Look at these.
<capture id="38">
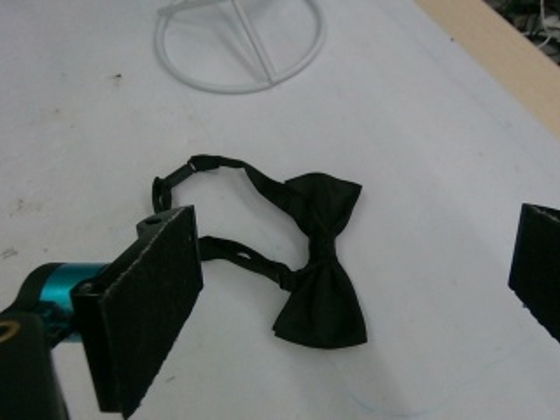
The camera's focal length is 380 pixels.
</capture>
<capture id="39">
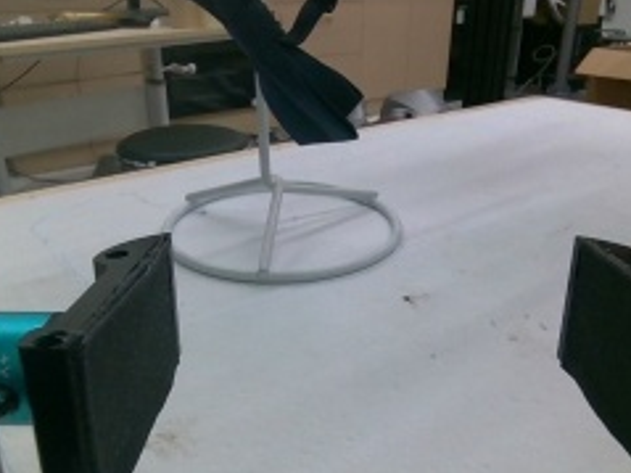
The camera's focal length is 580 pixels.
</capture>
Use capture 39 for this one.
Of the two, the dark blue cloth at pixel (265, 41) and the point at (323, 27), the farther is the point at (323, 27).
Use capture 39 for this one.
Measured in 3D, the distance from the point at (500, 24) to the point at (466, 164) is 1.898 m.
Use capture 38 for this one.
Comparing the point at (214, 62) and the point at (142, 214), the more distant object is the point at (214, 62).
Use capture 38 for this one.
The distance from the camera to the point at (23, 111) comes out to 0.296 m.
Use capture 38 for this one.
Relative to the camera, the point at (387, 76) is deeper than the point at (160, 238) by 0.199 m.
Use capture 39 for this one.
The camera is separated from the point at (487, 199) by 0.384 m.
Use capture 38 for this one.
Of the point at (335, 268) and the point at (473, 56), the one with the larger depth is the point at (473, 56).
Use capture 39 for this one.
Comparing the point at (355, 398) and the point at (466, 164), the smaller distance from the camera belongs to the point at (355, 398).
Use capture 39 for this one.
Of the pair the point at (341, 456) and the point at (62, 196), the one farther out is the point at (62, 196).
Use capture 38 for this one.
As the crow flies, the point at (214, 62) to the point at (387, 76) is 0.134 m.
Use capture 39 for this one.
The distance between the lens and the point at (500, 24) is 2.117 m.
